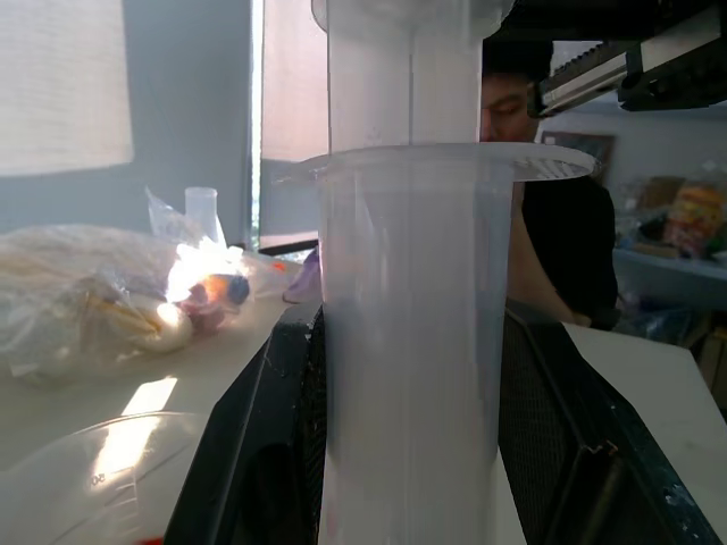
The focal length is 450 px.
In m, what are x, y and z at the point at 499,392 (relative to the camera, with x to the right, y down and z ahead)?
(0.027, 0.023, 0.086)

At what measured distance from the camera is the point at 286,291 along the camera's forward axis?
632 mm

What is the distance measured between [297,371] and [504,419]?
0.136 feet

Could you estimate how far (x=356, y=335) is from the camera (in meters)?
0.083

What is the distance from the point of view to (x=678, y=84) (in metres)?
0.108

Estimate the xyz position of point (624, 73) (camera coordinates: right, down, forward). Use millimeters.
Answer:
(69, -53, 116)

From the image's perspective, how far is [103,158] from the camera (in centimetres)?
82.5

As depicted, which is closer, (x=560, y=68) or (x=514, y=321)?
(x=514, y=321)

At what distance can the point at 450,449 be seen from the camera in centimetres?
8.4

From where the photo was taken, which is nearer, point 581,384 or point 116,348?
point 581,384

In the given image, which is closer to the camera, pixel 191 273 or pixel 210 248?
pixel 191 273

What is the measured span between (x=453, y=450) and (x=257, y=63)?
1.141 metres

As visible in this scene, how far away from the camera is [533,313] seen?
81 millimetres

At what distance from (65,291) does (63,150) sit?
47.6cm

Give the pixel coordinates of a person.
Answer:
(556, 239)

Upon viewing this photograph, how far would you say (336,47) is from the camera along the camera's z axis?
81mm

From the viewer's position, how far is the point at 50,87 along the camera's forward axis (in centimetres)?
72.1
